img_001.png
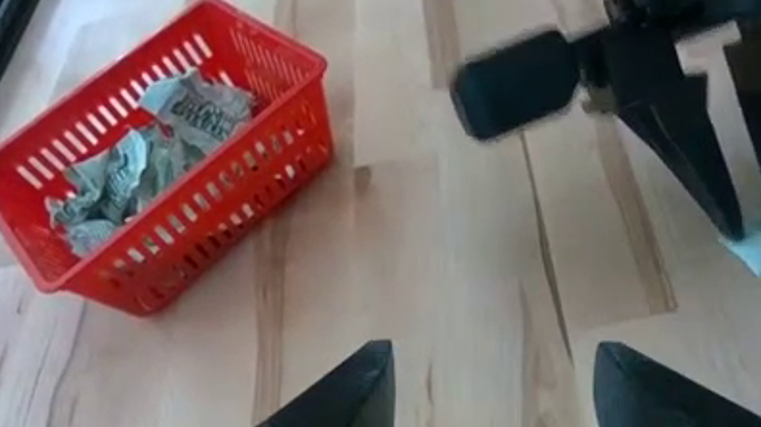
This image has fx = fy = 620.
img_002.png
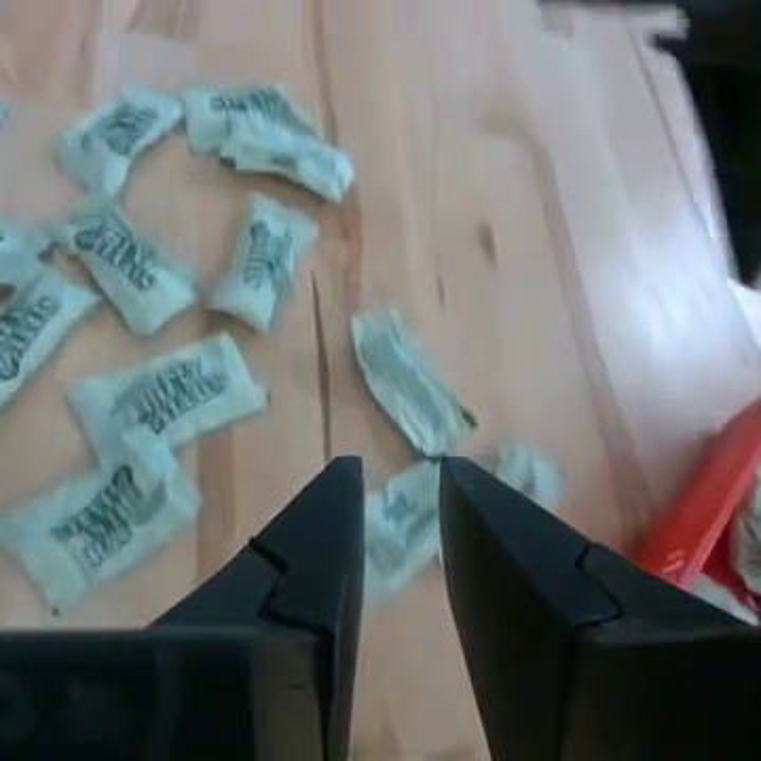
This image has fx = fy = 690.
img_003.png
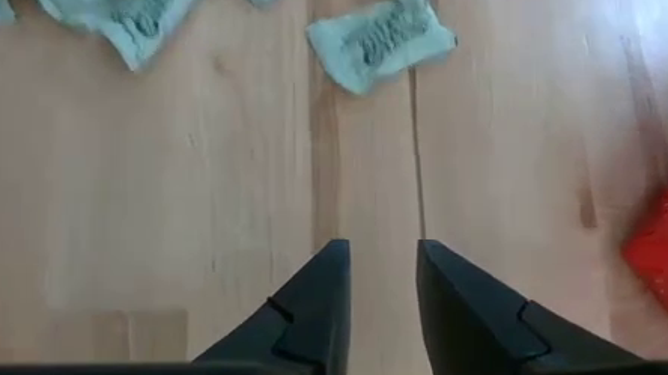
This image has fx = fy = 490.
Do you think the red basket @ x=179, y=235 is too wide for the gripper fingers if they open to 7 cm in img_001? yes
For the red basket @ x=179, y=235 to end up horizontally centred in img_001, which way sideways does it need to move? right
